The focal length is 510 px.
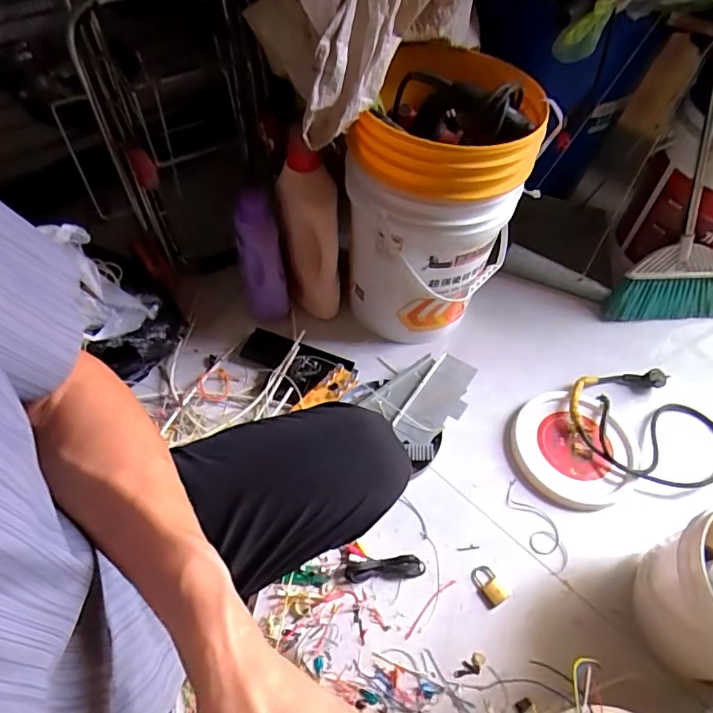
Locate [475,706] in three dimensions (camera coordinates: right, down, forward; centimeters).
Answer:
(16.4, 48.3, 70.3)

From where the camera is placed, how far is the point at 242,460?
479 mm

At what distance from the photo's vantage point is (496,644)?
2.452ft

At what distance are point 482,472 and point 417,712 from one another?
1.246ft

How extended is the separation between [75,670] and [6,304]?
0.222 m

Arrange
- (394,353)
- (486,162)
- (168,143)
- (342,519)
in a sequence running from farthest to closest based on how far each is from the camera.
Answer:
(394,353) > (168,143) > (486,162) > (342,519)

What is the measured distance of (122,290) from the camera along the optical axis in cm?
93.1

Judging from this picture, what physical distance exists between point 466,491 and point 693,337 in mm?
1126

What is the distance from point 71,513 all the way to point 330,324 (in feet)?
2.559

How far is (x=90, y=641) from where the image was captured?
32.2cm

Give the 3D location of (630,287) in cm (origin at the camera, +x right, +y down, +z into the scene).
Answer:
(59.0, -14.8, 109.9)

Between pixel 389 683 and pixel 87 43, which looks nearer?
pixel 389 683

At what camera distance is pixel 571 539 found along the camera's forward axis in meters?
0.848

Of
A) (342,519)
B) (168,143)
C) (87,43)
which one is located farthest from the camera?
(168,143)

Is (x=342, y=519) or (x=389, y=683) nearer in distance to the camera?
(x=342, y=519)

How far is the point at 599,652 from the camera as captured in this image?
2.457ft

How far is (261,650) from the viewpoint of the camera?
0.276 m

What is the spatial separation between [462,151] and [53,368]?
56.6 cm

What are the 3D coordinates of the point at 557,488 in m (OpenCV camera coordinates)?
(0.354, 0.234, 0.900)

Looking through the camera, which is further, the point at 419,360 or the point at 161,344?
the point at 419,360

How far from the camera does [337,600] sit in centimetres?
77.1

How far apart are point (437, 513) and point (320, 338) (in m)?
0.426

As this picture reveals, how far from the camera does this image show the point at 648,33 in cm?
85.3
